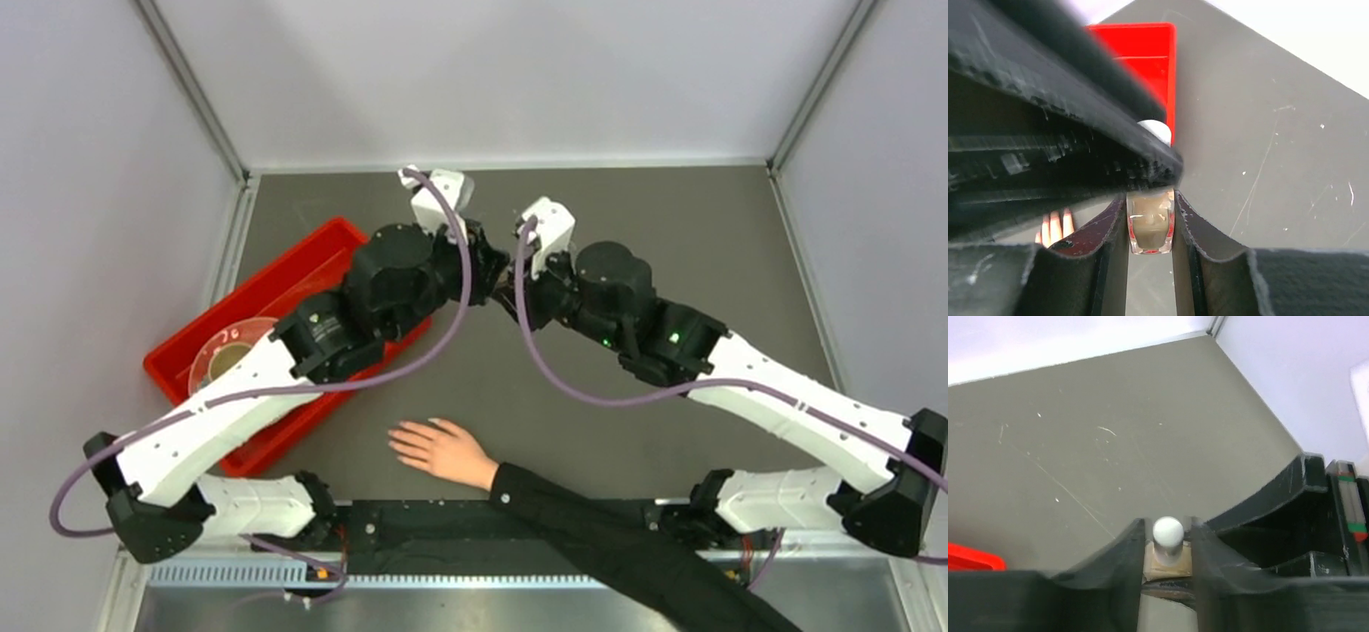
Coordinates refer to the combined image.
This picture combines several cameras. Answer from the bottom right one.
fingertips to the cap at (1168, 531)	1.3 cm
